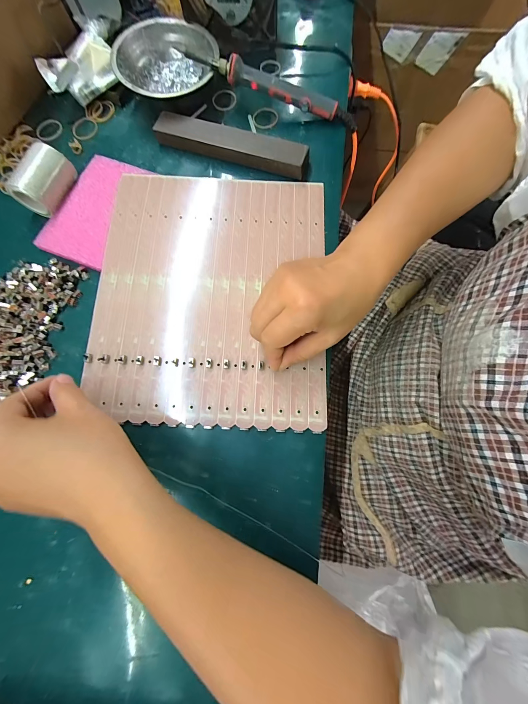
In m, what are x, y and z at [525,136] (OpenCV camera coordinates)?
(0.215, -0.177, 0.216)

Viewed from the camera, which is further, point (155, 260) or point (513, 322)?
point (155, 260)

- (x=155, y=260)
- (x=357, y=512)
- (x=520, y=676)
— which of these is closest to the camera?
(x=520, y=676)

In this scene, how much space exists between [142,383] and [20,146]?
1.223 feet

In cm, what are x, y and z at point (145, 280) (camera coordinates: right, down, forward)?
(-12.8, -7.7, 28.3)

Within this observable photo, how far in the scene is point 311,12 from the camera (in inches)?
15.75

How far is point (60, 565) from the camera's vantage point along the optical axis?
230 millimetres

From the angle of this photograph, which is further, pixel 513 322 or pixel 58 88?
pixel 58 88

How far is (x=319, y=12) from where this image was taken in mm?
394

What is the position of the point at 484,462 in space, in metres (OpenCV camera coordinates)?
(0.153, 0.076, 0.183)

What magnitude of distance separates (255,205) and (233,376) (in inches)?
7.93

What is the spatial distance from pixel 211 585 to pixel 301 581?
7.3cm

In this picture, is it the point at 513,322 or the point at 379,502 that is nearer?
the point at 513,322

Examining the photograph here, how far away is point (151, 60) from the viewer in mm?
356

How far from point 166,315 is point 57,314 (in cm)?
12.2

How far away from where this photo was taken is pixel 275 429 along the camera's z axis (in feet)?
0.813

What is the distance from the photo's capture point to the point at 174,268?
0.285 meters

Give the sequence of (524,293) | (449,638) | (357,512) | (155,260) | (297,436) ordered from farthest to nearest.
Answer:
(357,512)
(155,260)
(297,436)
(524,293)
(449,638)

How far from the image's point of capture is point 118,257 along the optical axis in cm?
28.6

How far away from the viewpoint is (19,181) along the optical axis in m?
0.279

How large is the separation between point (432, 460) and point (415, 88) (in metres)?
0.996

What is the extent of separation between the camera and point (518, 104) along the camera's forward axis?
209mm

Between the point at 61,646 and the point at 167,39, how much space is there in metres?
0.664
